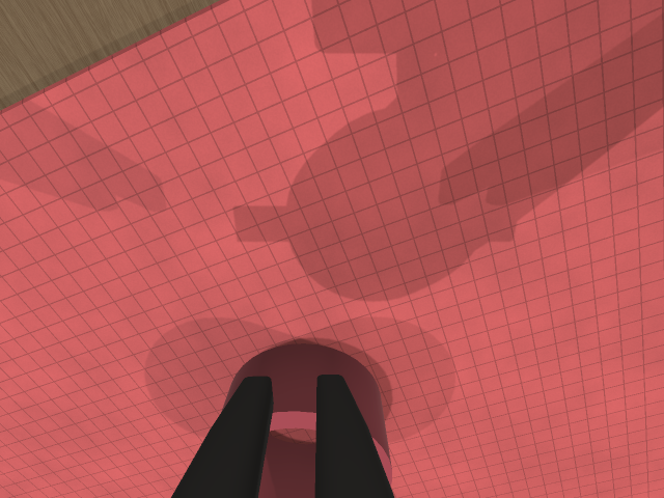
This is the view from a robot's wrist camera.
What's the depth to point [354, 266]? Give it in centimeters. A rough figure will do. 18 cm
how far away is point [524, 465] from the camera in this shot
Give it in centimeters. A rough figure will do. 25 cm
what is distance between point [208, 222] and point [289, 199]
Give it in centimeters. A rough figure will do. 4 cm
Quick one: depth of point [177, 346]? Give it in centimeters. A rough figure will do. 21 cm
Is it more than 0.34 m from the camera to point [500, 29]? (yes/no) no
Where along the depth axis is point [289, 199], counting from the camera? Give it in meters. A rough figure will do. 0.17 m
